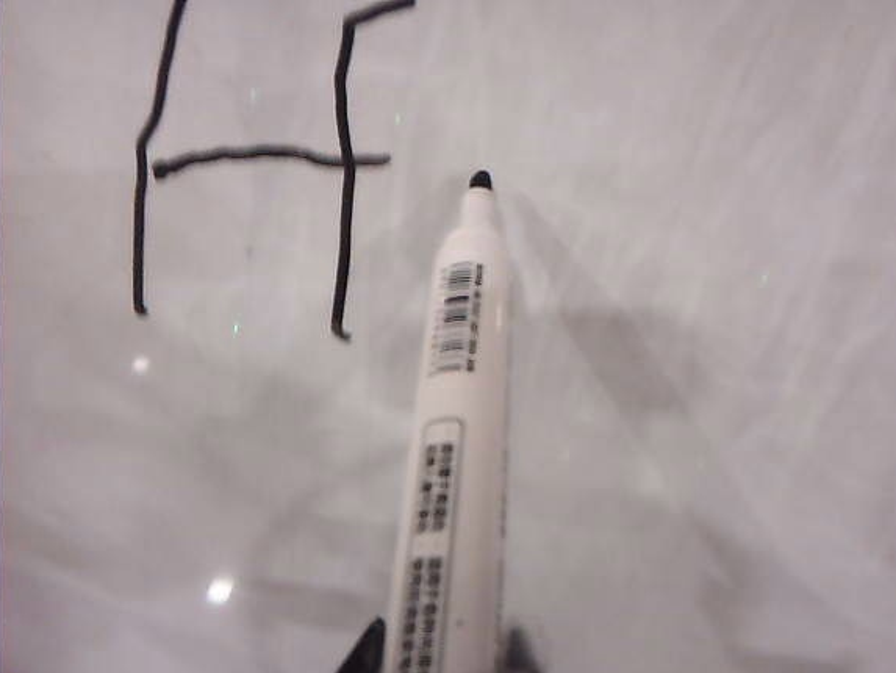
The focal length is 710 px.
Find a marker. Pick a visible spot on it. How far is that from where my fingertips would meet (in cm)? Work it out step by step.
Where the fingertips would meet: pixel (443, 661), depth ≈ 11.1 cm
Marker: pixel (443, 625), depth ≈ 8.7 cm
Forward = object depth − fingertip depth = 8.7 − 11.1 = -2.4 cm
Right of the fingertips ≈ 0.2 cm
Down from the fingertips ≈ -1.4 cm
Total distance = √(forward² + right² + down²) = √((-2.4)² + 0.2² + (-1.4)²) = 2.8 cm
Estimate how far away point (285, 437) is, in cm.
20.6
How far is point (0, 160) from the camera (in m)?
0.18
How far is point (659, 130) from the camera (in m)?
0.14
